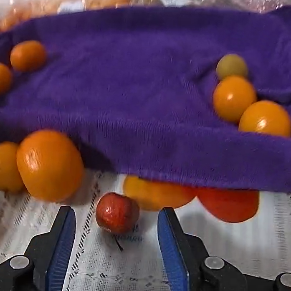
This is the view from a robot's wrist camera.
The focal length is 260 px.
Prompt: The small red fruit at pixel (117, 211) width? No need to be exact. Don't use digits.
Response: twenty-two millimetres

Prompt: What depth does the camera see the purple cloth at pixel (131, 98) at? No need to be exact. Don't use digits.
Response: two hundred seven millimetres

